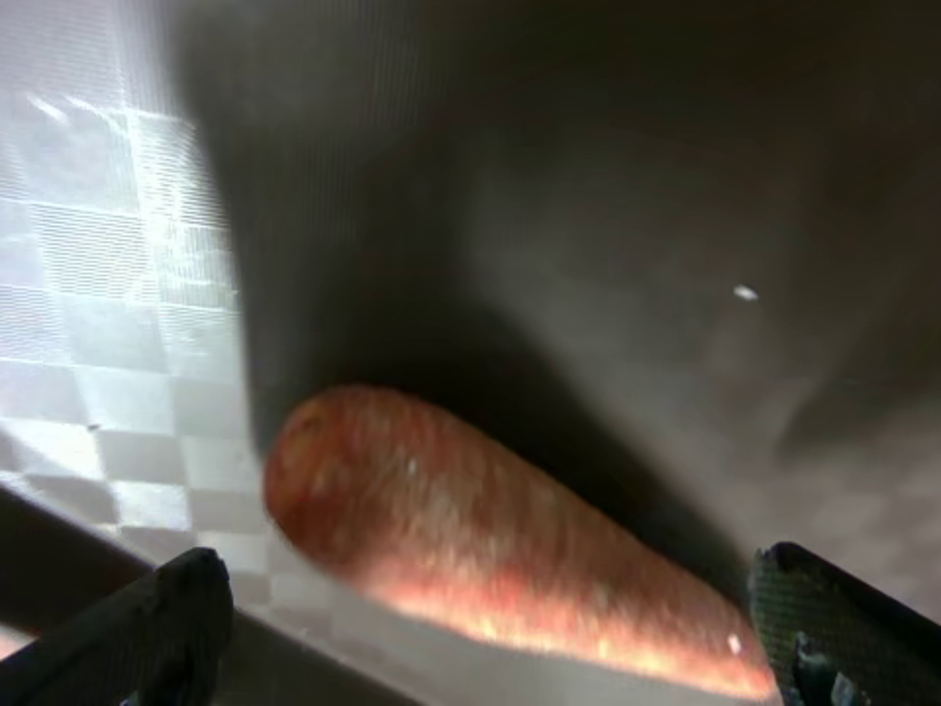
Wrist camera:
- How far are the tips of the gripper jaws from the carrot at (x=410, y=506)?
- Approx. 1in
